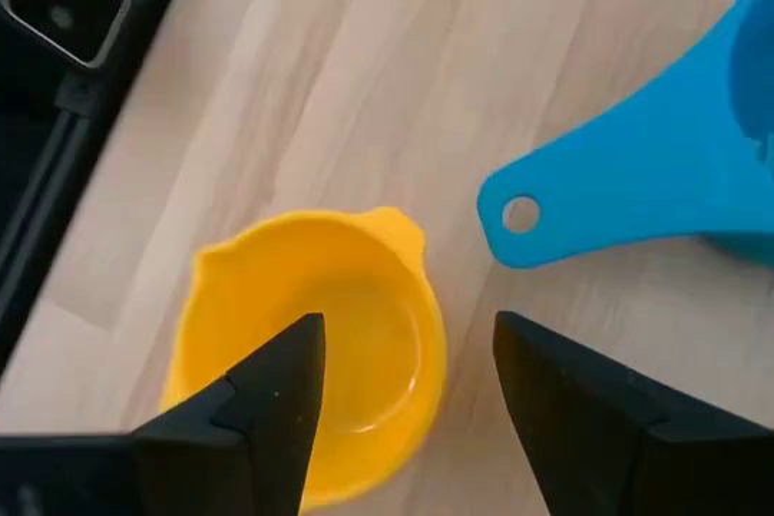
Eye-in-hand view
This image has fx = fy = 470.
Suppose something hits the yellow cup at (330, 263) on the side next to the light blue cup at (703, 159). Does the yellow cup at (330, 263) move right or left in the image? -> Left
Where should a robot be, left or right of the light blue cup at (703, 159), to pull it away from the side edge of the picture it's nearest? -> Left
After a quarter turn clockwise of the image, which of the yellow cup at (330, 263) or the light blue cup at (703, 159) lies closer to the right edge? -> The light blue cup
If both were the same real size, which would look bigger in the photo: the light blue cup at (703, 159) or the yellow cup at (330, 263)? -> The light blue cup
